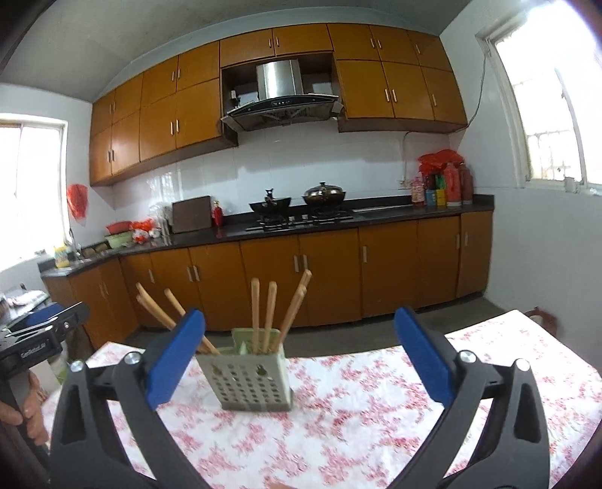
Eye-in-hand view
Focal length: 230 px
**Question:** Camera distance of point column 254, row 127? Give it in m. Answer in JSON.
**Answer:** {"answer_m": 1.74}

**Question:** How far back from the lens is point column 289, row 72? Give it in m. Answer in JSON.
**Answer:** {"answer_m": 1.42}

**Question:** What distance separates point column 330, row 113 from the camera? Give it in m. Answer in JSON.
**Answer:** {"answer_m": 1.63}

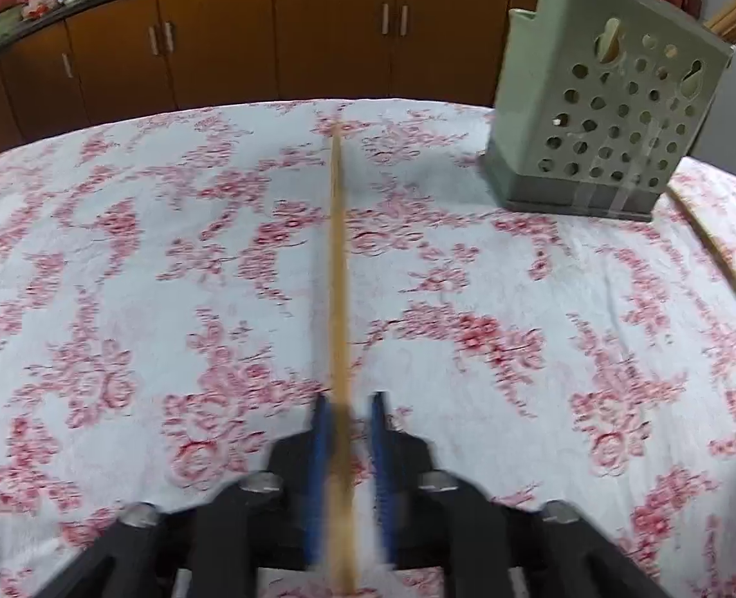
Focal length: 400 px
**Question:** Camera distance of point column 472, row 210? Give it in m. Answer in JSON.
**Answer:** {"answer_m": 0.21}

**Question:** How far back from the lens is point column 650, row 141? Give it in m. Answer in JSON.
**Answer:** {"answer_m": 0.17}

**Question:** What distance separates point column 321, row 355 from the camera? Give it in m. Answer in JSON.
**Answer:** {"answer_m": 0.14}

